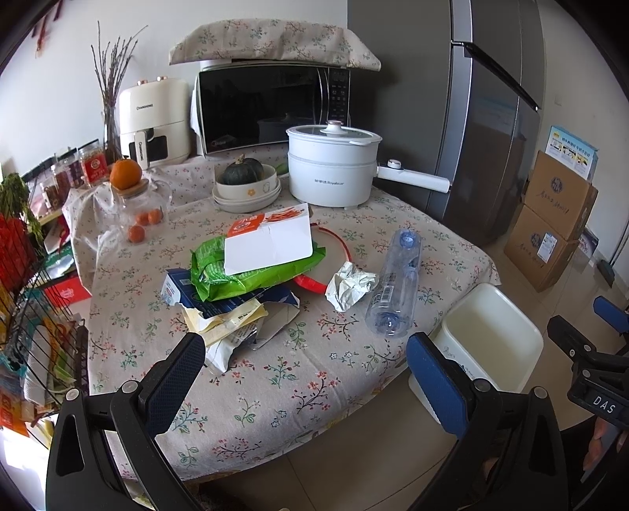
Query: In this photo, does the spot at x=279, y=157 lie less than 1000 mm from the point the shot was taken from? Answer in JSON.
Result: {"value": true}
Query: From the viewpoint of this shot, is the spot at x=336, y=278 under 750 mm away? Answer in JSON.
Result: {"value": true}
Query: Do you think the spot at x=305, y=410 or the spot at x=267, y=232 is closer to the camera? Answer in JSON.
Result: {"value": "spot at x=305, y=410"}
